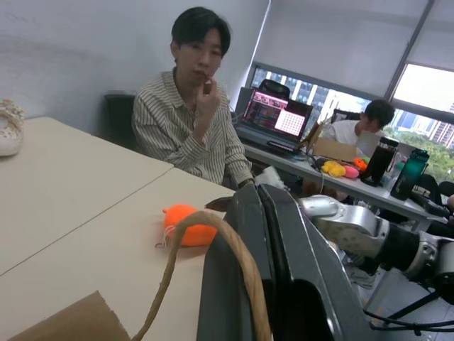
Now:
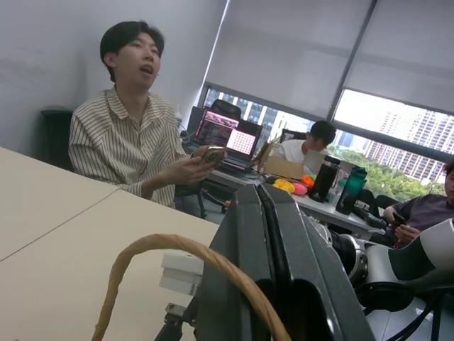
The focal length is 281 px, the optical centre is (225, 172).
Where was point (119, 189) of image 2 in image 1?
[174, 167]
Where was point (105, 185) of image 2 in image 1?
[162, 163]
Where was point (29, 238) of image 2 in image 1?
[102, 207]
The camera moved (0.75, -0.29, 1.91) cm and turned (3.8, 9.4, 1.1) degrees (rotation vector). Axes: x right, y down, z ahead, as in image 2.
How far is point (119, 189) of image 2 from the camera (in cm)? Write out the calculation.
In image 1: (174, 167)
Lens distortion: small
With the camera's turn undone = (174, 167) rotated by (-3.8, -9.4, -1.1) degrees = (124, 187)
Disparity in x = 124 - 119 = 5 px, too small to triangulate
Estimated depth ≈ 72.2 cm
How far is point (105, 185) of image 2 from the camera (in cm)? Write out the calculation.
In image 1: (162, 163)
Lens distortion: small
With the camera's turn undone = (162, 163) rotated by (-3.8, -9.4, -1.1) degrees = (111, 183)
Disparity in x = 111 - 105 = 6 px, too small to triangulate
Estimated depth ≈ 72.2 cm
